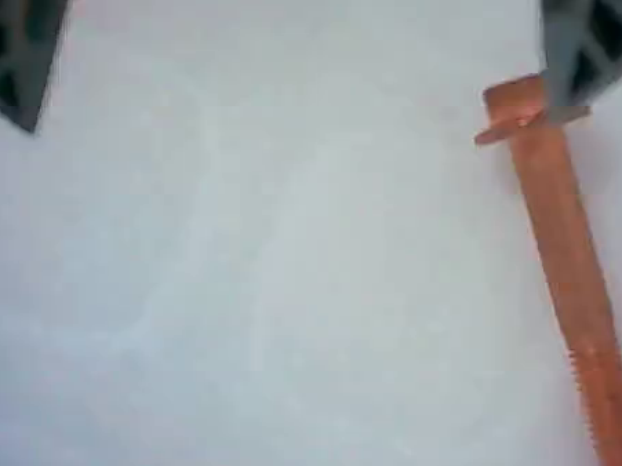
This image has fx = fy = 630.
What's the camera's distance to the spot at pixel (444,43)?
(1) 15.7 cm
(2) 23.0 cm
2
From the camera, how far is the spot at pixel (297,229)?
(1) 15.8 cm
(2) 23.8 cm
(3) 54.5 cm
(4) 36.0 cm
2
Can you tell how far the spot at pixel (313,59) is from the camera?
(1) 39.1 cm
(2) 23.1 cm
2
